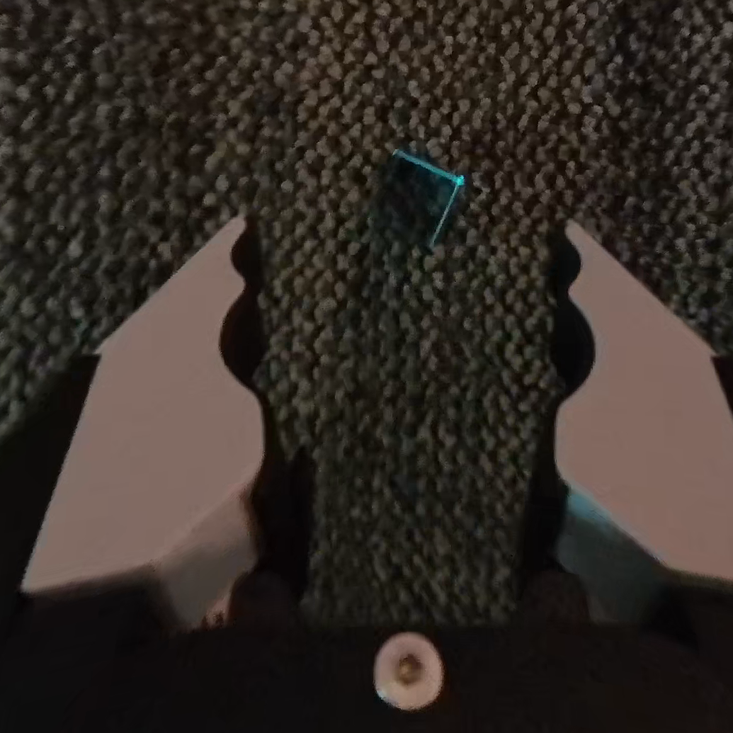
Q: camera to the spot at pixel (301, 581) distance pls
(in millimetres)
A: 233 mm
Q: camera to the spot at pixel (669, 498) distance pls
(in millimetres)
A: 69 mm
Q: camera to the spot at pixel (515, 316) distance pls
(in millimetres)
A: 207 mm
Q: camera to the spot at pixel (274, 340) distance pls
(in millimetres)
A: 212 mm
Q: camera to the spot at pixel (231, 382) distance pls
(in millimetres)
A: 89 mm
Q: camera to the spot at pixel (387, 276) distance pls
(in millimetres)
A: 205 mm
